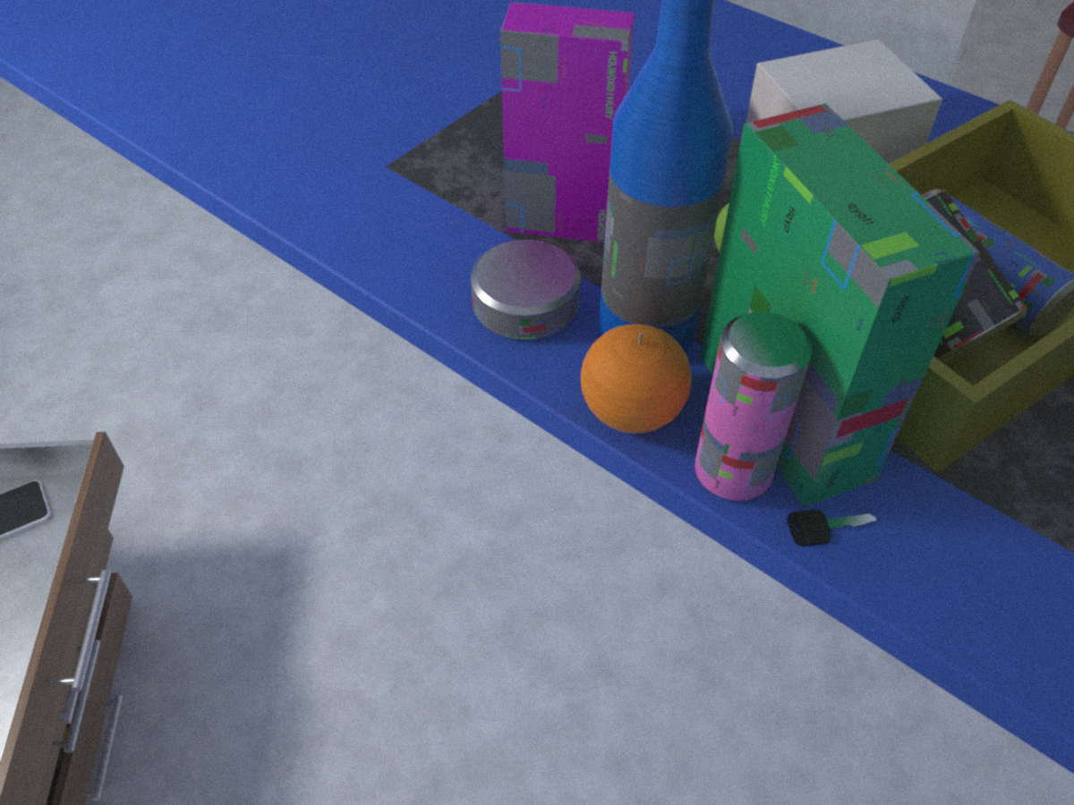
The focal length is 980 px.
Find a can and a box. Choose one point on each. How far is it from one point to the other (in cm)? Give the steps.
Can: pixel (751, 403), depth ~ 58.2 cm
Box: pixel (839, 284), depth ~ 54.3 cm
Gap across the image ~ 7.7 cm
Depth gap = 58.2 - 54.3 = 3.9 cm
Total distance = sqrt(gap across the image**2 + depth gap**2) = sqrt(7.7**2 + 3.9**2) = 8.6 cm
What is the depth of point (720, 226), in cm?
78.6
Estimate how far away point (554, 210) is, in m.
0.814
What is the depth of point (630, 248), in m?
0.664
